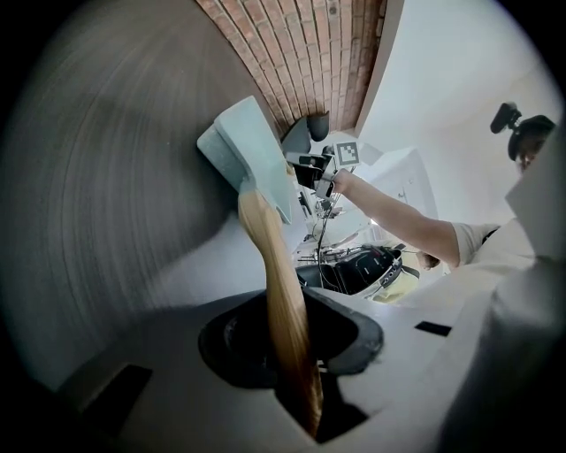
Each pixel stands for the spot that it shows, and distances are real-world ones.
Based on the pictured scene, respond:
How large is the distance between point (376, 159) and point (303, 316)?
1677mm

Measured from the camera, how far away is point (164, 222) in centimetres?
6.2

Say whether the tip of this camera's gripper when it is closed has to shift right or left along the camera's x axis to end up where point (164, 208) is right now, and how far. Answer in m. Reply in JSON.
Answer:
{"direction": "left", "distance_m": 0.079}

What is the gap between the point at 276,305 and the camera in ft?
0.26

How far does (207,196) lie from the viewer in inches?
4.01

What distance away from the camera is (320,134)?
3.187ft

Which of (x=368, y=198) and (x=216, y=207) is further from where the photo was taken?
(x=368, y=198)

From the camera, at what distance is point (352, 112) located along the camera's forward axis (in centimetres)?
84.4

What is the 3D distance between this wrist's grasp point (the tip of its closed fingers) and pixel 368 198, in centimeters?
30.5

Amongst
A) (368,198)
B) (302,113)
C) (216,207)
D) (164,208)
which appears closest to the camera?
(164,208)

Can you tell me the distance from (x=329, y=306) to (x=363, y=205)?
1.048 feet

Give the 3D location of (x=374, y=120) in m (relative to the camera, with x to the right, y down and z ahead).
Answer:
(0.721, -0.835, 0.795)

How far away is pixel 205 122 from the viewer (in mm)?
112

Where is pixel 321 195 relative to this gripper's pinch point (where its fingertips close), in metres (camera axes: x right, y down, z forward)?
(0.085, -0.128, 0.221)

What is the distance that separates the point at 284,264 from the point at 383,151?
5.031ft

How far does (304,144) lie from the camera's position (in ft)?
3.33

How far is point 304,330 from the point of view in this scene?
7.1 centimetres

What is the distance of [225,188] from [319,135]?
3.842ft

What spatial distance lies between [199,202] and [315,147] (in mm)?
1379

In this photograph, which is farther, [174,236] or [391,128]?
[391,128]

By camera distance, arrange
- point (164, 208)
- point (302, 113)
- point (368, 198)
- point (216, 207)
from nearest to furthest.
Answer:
point (164, 208), point (216, 207), point (368, 198), point (302, 113)

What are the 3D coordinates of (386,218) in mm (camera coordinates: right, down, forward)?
(260, -16, 293)

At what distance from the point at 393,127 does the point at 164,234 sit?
163.4cm

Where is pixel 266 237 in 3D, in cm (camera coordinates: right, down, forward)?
(-1.4, 1.0, 9.8)

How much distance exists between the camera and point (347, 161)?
27.2 cm

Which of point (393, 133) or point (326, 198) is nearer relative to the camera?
point (326, 198)

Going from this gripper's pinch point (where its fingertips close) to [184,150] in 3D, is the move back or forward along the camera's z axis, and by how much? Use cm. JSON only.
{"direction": "back", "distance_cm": 2.6}
